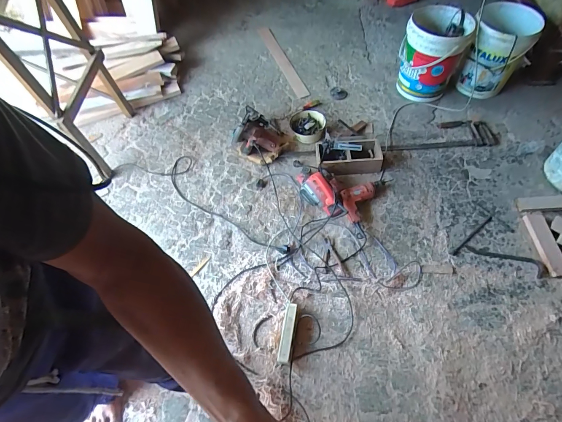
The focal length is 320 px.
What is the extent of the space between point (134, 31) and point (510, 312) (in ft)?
7.417

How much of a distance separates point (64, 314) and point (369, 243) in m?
1.074

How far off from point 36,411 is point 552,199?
181.2cm

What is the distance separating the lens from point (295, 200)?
4.763ft

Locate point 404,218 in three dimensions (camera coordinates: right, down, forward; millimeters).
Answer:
(549, 31, 1361)

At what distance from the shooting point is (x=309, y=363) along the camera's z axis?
1098mm

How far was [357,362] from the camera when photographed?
1.085 metres

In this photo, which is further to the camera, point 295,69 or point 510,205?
point 295,69

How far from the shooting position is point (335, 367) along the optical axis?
108.3cm

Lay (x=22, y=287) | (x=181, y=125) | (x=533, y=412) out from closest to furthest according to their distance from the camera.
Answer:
(x=22, y=287)
(x=533, y=412)
(x=181, y=125)

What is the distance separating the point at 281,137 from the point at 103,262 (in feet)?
4.670

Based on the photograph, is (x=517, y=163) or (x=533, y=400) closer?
(x=533, y=400)

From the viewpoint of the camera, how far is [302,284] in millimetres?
1250

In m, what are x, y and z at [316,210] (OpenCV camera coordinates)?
(0.164, -0.002, 1.408)

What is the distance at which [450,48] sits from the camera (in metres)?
1.457

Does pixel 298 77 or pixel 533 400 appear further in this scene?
pixel 298 77

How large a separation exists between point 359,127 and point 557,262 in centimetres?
104.2

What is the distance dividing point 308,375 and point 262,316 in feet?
0.863

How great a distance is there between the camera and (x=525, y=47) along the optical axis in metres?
1.483

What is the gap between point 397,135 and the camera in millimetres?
1636

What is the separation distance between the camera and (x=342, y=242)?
1.323m

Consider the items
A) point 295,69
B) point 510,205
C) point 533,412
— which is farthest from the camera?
point 295,69

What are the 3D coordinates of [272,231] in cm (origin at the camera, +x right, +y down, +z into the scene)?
(-3.1, 8.9, 138.5)
